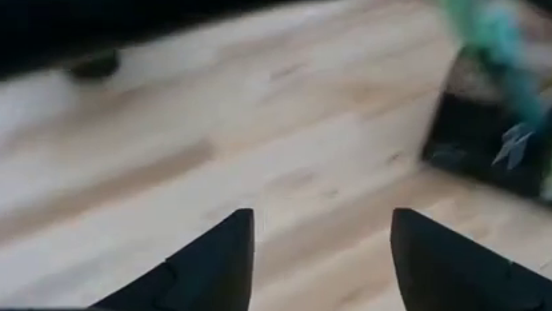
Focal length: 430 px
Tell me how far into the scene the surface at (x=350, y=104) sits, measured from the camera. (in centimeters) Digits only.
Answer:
46.1
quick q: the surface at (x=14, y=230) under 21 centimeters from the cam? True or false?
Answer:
False.
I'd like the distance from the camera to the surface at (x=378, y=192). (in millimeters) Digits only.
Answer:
393
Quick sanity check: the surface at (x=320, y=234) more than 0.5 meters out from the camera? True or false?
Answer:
False.
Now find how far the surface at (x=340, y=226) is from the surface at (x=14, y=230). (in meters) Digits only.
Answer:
0.277
